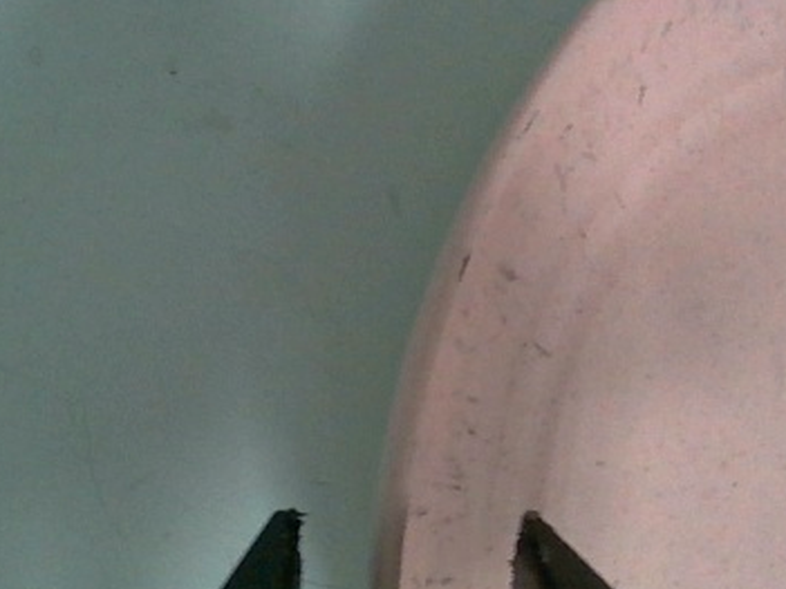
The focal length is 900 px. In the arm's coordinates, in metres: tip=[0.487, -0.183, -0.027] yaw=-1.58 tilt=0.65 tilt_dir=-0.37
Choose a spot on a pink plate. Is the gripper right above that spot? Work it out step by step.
Pink plate: at (719, 339)
Going straight down, the gripper lands at: (286, 483)
Error right in the image ≈ 0.070 m
Error up in the image ≈ 0.025 m
Image right, in the arm's axes = (cos(yaw), sin(yaw)) = (cos(-1.58), sin(-1.58)) = (-0.009, -1.000)
Image up, in the arm's axes = (-sin(yaw), cos(yaw)) = (1.000, -0.009)
Move = error right · image right + error up · image up = 0.070 · (-0.009, -1.000) + 0.025 · (1.000, -0.009) = (0.024, -0.070) m
Goal = tip + move = (0.487, -0.183) + (0.024, -0.070) = (0.511, -0.253) m
Length of the move = √(0.024² + (-0.070)²) = 0.074 m
Lined up (within 0.02 m)? 0.074 ≥ 0.02, so no
